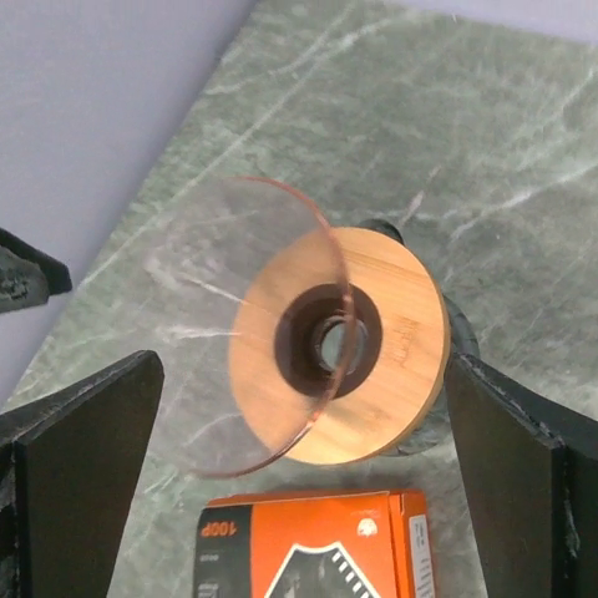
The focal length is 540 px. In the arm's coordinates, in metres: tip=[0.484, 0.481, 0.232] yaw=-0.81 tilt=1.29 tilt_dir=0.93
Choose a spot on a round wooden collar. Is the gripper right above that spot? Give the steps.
Round wooden collar: at (378, 408)
Where the gripper would land: (488, 442)
Error right in the picture ~ -0.023 m
Error up in the picture ~ 0.006 m
Picture right, in the arm's axes = (cos(yaw), sin(yaw)) = (cos(-0.81), sin(-0.81)) = (0.689, -0.724)
Picture up, in the arm's axes = (-sin(yaw), cos(yaw)) = (0.724, 0.689)
Move = error right * picture right + error up * picture up = -0.023 * (0.689, -0.724) + 0.006 * (0.724, 0.689) = (-0.012, 0.021) m
Target = tip + move = (0.484, 0.481) + (-0.012, 0.021) = (0.472, 0.502) m
Distance to move = sqrt((-0.012)**2 + 0.021**2) = 0.024 m
Lined up (within 0.02 m)? 0.024 >= 0.02, so no
